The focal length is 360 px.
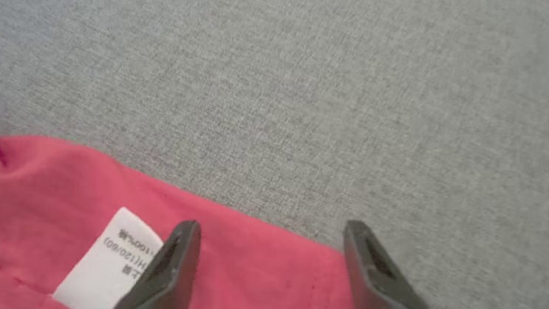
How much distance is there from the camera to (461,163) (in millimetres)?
126

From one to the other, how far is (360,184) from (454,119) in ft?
0.146

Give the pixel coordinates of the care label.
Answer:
(107,268)

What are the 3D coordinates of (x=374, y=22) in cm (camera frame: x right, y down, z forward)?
(4.0, -5.3, 15.5)

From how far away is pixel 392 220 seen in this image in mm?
116

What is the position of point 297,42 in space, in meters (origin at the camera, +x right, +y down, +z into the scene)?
(0.009, -0.043, 0.149)

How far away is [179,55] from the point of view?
0.475ft

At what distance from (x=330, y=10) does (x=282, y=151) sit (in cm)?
6.9

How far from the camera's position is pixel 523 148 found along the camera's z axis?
5.11 inches

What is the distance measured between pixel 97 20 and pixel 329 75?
0.096 m

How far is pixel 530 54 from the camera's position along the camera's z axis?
0.495 ft

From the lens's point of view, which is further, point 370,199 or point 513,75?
point 513,75

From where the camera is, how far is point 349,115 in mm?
133

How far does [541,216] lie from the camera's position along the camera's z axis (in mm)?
118

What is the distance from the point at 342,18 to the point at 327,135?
56 mm

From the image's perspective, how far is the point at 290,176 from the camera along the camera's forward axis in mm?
119

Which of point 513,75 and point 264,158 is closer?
point 264,158
